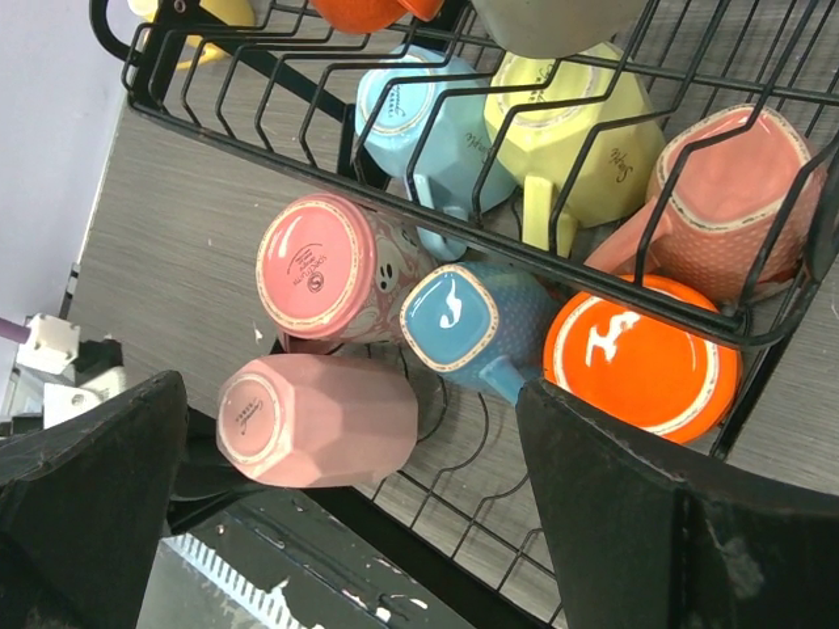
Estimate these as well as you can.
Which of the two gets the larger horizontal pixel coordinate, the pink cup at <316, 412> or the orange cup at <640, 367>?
the orange cup
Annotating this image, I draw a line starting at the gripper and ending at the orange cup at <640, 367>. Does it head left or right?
right
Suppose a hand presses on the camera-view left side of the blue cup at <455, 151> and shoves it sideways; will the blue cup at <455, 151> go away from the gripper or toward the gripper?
away from the gripper
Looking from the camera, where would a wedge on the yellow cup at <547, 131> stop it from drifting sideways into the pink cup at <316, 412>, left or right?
left
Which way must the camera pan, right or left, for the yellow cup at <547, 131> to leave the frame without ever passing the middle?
left
